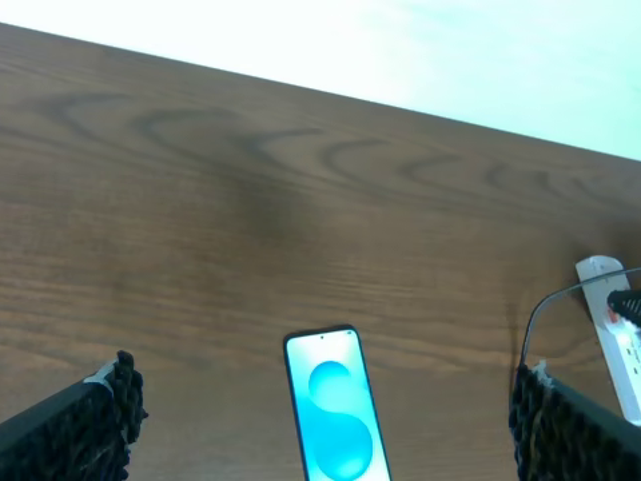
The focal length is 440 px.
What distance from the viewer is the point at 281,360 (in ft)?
1.327

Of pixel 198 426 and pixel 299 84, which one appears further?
pixel 299 84

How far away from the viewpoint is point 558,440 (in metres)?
0.078

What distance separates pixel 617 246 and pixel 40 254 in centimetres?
72.4

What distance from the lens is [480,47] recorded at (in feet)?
1.691

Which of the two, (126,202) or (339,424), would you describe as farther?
(126,202)

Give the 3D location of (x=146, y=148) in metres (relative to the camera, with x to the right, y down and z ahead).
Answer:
(-0.180, -0.095, 0.453)

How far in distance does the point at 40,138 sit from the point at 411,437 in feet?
1.504

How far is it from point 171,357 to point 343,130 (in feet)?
1.105

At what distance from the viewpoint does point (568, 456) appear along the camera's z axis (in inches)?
3.00

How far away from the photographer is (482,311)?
49.9 cm

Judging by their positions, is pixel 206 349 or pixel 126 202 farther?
pixel 126 202

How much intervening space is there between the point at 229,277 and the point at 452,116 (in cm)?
40.4

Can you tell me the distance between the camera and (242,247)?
0.440m

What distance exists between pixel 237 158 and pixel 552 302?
16.67 inches

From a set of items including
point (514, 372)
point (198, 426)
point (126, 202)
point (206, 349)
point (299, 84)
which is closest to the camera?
point (198, 426)

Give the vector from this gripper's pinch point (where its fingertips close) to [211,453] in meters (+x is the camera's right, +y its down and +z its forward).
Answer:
(-0.090, 0.140, 0.259)

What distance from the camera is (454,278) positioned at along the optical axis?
0.507 meters

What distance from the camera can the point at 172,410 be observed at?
14.13 inches

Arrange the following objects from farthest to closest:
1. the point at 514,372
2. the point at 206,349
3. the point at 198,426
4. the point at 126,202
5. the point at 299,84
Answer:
the point at 299,84
the point at 514,372
the point at 126,202
the point at 206,349
the point at 198,426

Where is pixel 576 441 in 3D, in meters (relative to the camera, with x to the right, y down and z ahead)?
(0.044, 0.034, 0.072)

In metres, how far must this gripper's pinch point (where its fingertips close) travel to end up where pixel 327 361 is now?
0.324

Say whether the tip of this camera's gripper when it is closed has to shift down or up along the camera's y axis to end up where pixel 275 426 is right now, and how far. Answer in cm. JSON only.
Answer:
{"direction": "down", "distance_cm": 12.8}

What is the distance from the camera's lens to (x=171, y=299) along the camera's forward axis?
39.6cm

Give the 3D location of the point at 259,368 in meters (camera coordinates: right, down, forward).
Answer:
(-0.055, 0.116, 0.395)

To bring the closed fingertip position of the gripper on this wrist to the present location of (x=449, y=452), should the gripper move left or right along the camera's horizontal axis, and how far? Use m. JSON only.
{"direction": "right", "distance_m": 0.124}

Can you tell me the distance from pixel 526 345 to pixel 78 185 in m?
0.507
